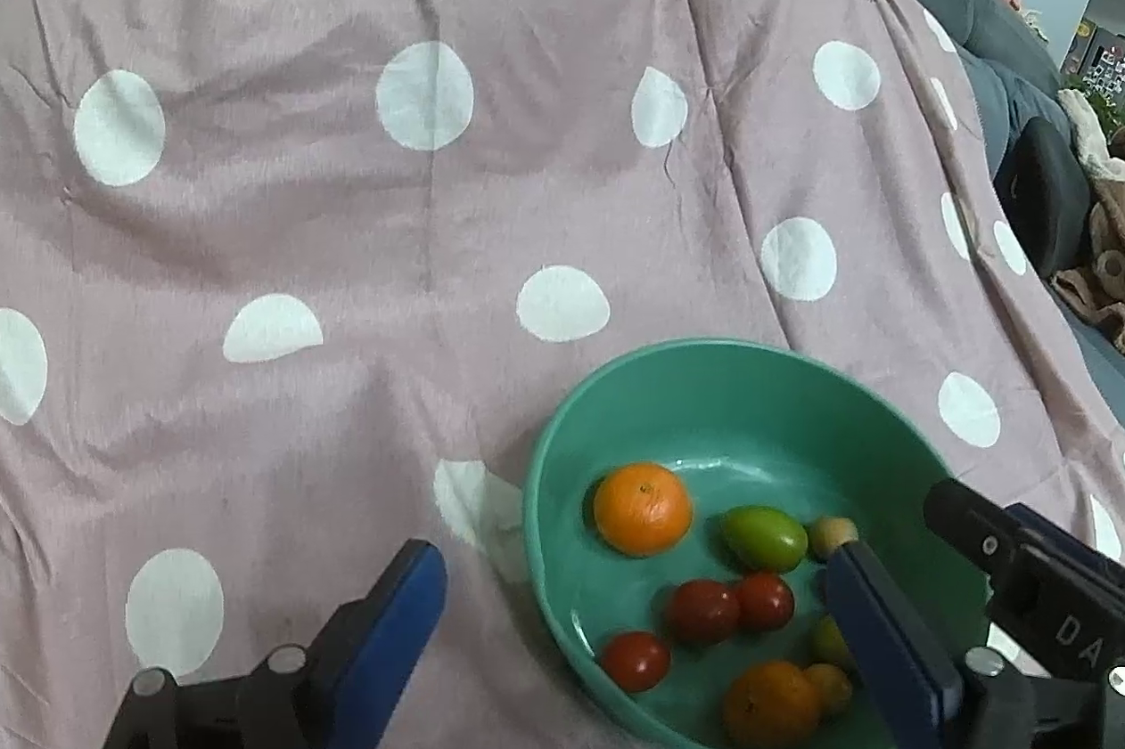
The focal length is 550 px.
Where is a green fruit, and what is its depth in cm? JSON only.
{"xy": [771, 541], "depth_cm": 25.1}
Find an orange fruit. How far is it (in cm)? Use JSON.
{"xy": [642, 505], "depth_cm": 24.1}
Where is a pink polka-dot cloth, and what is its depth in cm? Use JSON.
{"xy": [355, 135], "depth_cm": 26.6}
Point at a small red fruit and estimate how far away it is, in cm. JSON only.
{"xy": [766, 601], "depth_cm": 23.3}
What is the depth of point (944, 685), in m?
0.07
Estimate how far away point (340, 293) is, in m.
0.31
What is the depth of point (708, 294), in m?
0.42
